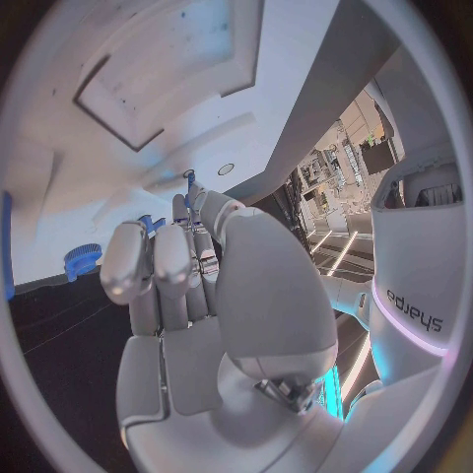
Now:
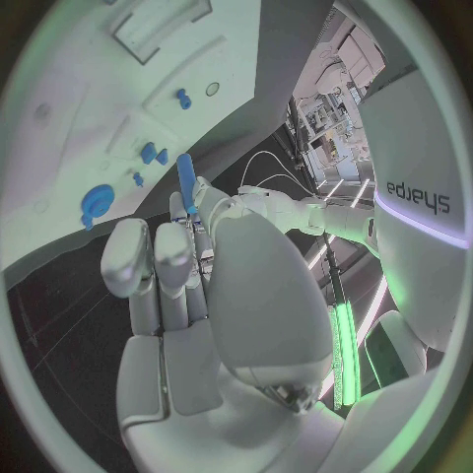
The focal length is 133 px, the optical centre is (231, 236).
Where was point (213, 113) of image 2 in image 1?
[220, 186]
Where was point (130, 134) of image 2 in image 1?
[123, 208]
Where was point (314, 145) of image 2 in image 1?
[307, 197]
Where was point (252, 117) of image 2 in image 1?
[257, 184]
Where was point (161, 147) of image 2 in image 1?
[158, 217]
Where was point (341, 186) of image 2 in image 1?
[330, 237]
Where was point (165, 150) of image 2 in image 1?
[162, 219]
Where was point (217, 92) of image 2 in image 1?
[230, 171]
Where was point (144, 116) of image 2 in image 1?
[141, 193]
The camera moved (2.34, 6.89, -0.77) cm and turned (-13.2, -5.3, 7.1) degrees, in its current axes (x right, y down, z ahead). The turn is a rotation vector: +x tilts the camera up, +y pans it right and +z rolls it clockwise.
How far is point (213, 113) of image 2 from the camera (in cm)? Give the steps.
Same point in image 1: (220, 186)
Lens distortion: too large to triangulate
Depth by eye ≈ 20.8 cm
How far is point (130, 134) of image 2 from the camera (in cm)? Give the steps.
Same point in image 1: (123, 208)
Lens distortion: too large to triangulate
Depth by eye ≈ 12.2 cm
